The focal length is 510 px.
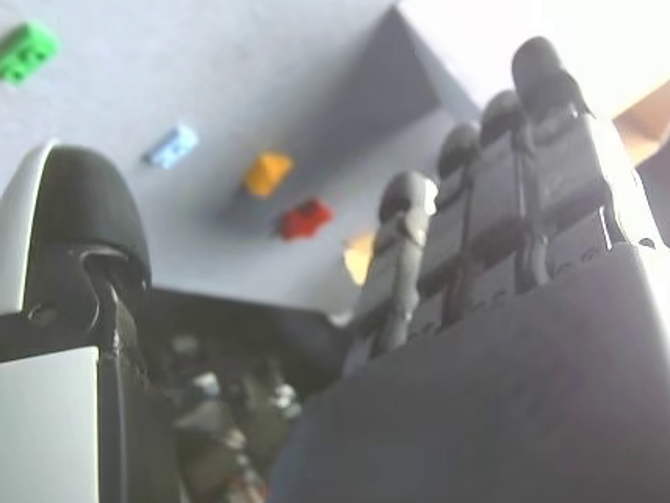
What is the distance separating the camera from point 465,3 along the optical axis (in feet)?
1.165

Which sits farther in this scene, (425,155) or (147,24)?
(425,155)

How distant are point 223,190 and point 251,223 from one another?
77 millimetres

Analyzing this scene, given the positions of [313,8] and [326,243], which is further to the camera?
[326,243]

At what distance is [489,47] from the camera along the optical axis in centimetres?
34.1

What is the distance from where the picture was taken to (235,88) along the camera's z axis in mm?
381

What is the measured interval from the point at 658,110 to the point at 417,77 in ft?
0.704

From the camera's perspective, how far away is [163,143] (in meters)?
0.390

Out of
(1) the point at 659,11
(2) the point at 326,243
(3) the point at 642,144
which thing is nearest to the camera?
(1) the point at 659,11

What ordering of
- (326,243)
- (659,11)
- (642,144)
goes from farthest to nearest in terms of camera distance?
(326,243), (642,144), (659,11)

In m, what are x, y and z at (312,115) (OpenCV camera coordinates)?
(-0.019, -0.117, 0.447)

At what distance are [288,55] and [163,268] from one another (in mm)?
271

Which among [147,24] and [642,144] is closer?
[147,24]

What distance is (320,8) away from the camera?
35.3cm

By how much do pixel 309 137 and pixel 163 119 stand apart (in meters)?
0.136

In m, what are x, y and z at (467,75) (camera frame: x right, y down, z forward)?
(0.091, -0.121, 0.344)

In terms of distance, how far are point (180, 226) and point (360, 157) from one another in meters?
0.191

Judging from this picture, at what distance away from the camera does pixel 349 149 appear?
0.523 m

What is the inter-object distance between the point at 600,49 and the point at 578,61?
15 mm

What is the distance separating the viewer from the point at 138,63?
12.91 inches

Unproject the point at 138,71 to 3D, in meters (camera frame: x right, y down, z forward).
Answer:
(-0.119, -0.111, 0.333)

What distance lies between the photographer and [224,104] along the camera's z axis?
390mm

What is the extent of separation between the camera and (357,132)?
50.3 centimetres
